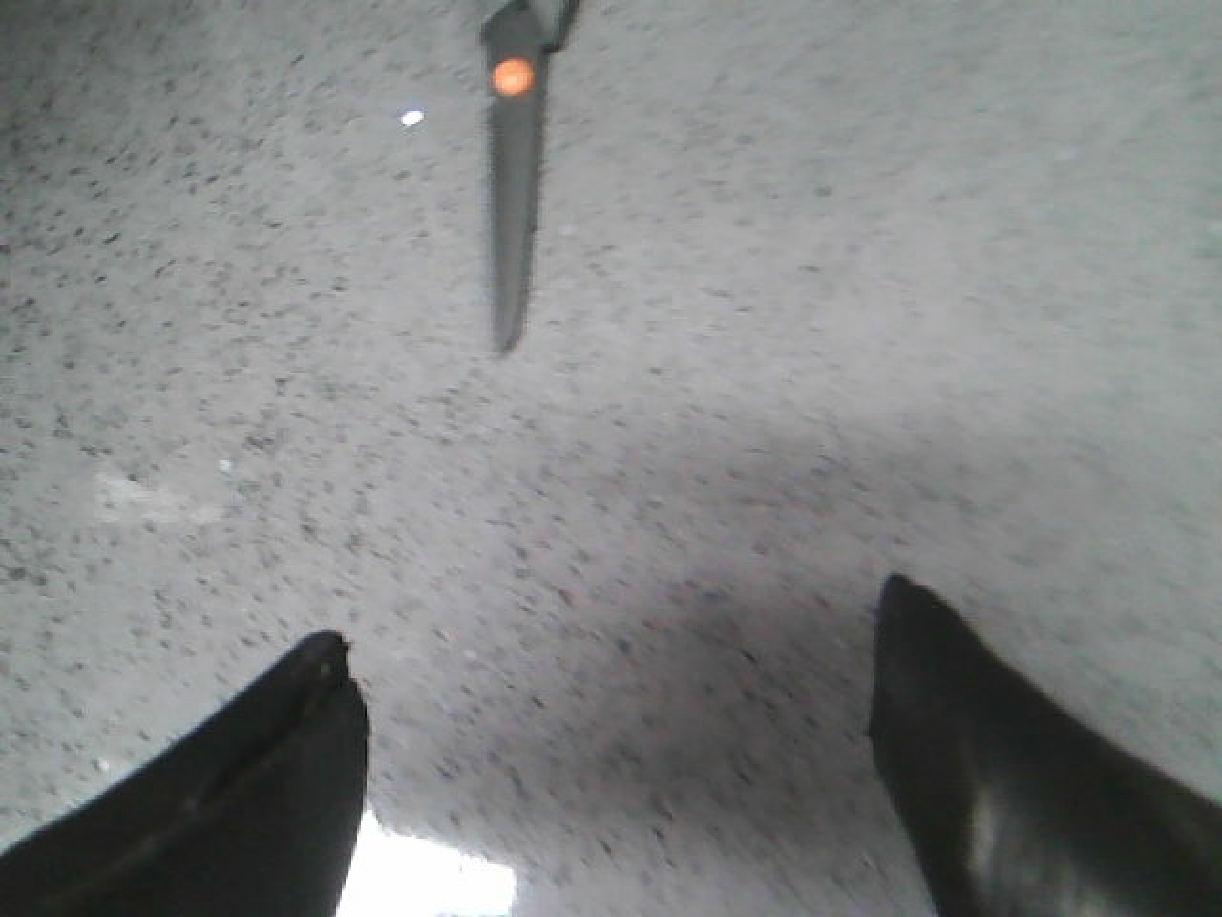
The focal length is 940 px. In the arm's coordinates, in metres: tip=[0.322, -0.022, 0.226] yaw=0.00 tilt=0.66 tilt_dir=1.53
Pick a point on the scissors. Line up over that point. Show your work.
Scissors: at (524, 33)
Going straight down, the gripper lands at: (614, 713)
Gap right in the picture ≈ -0.022 m
Gap up in the picture ≈ 0.186 m
Picture right, in the arm's axes = (cos(yaw), sin(yaw)) = (cos(0.00), sin(0.00)) = (1.000, 0.000)
Picture up, in the arm's axes = (-sin(yaw), cos(yaw)) = (0.000, 1.000)
Move = gap right * picture right + gap up * picture up = -0.022 * (1.000, 0.000) + 0.186 * (0.000, 1.000) = (-0.022, 0.186) m
Target = tip + move = (0.322, -0.022) + (-0.022, 0.186) = (0.300, 0.164) m
Length of the move = sqrt((-0.022)^2 + 0.186^2) = 0.187 m
Already lined up (within 0.02 m)? 0.187 >= 0.02, so no
